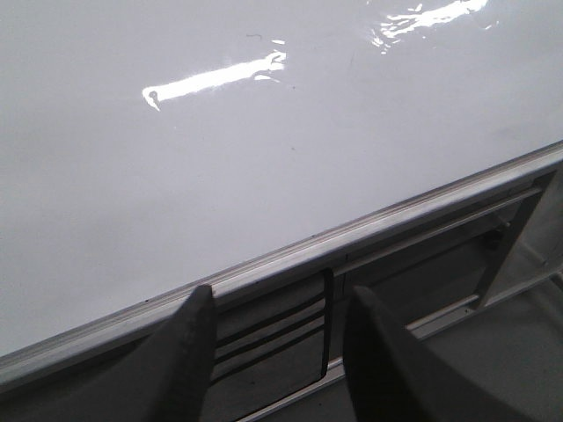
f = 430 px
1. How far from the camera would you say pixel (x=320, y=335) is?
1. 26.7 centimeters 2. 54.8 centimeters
2
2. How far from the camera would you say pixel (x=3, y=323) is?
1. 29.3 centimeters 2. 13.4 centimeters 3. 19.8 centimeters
1
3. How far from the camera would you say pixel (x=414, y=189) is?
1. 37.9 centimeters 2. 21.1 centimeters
1
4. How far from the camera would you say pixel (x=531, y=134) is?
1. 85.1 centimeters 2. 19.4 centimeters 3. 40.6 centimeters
3
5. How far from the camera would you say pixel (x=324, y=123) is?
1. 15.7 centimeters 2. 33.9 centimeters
2
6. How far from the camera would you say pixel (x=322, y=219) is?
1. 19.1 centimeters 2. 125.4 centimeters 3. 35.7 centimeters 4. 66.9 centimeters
3
